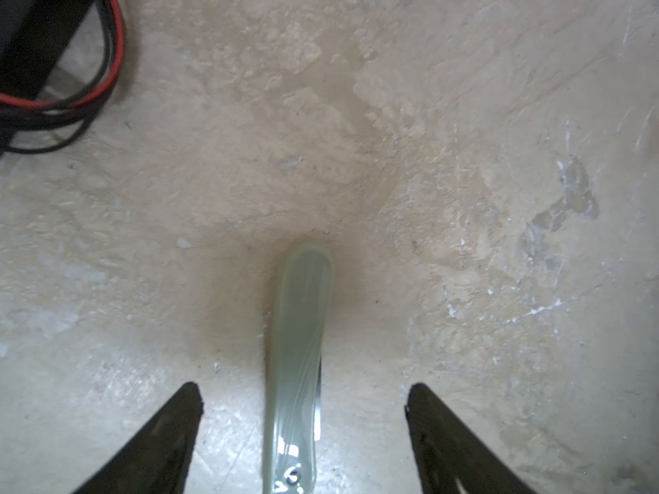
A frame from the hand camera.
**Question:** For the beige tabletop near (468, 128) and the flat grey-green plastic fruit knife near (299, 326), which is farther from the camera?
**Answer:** beige tabletop

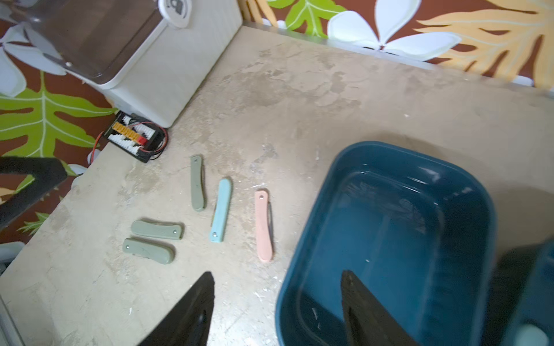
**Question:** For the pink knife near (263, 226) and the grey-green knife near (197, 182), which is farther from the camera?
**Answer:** grey-green knife

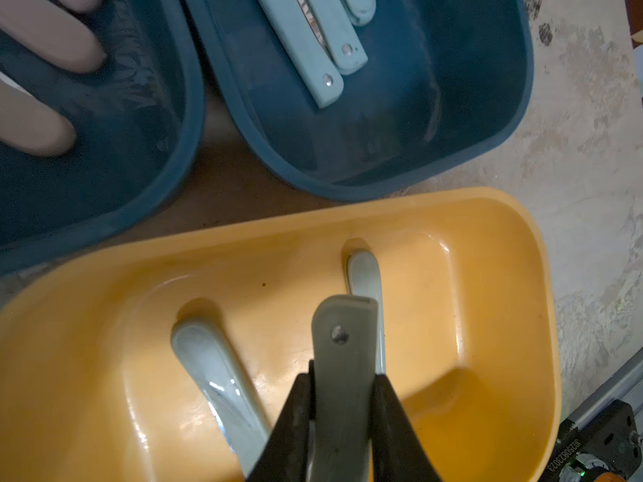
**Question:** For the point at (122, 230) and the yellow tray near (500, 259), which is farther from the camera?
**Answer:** yellow tray near (500, 259)

